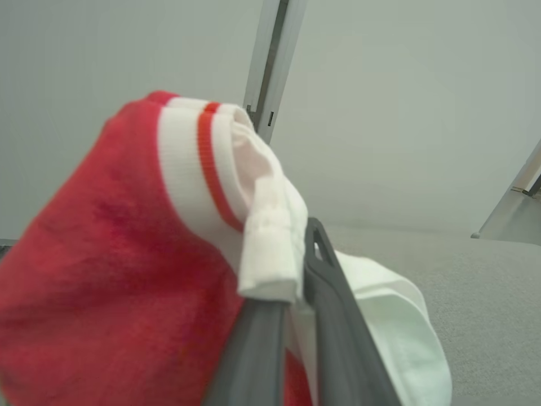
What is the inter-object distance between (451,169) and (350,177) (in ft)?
1.220

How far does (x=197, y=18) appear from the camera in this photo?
0.550 meters

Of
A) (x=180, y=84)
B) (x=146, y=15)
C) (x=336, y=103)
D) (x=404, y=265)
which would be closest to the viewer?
(x=404, y=265)

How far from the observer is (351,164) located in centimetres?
79.4

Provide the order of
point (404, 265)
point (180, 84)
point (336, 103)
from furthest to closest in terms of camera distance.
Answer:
point (336, 103) → point (180, 84) → point (404, 265)

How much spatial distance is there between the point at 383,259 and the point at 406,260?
51 millimetres

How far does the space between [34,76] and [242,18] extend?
0.421 meters

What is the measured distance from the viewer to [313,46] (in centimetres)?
61.8

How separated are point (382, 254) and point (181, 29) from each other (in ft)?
1.921

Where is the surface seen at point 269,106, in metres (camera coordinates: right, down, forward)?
(-0.003, -0.235, 0.672)

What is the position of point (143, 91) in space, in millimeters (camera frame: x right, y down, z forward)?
(-268, -238, 598)

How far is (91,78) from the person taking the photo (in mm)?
566

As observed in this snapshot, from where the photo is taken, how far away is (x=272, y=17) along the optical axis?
57.9 centimetres

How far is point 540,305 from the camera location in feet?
1.494

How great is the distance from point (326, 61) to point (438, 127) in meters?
0.412

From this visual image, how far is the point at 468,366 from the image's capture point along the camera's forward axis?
30.7 centimetres

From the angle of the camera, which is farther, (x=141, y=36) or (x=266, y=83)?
(x=266, y=83)

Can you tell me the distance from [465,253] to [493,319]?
0.210 metres

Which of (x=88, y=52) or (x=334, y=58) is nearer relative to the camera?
(x=88, y=52)

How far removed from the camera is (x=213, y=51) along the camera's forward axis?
1.928 ft

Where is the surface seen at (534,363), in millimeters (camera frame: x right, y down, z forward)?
(354, 216, 332)

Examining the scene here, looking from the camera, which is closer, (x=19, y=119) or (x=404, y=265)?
(x=404, y=265)

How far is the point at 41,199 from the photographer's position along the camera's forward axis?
65.9cm
